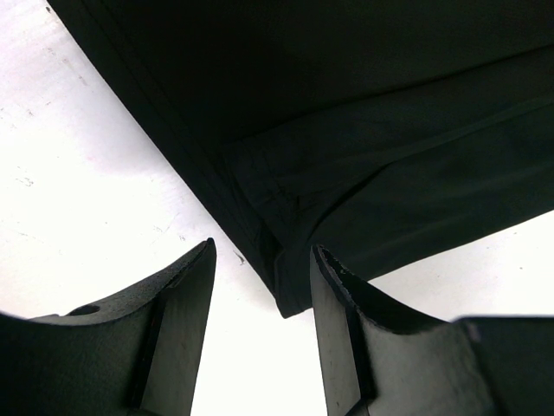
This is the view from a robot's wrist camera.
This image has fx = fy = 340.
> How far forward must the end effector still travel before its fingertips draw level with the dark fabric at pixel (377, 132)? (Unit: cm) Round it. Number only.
6
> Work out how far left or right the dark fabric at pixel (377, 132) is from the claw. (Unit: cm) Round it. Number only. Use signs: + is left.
-6
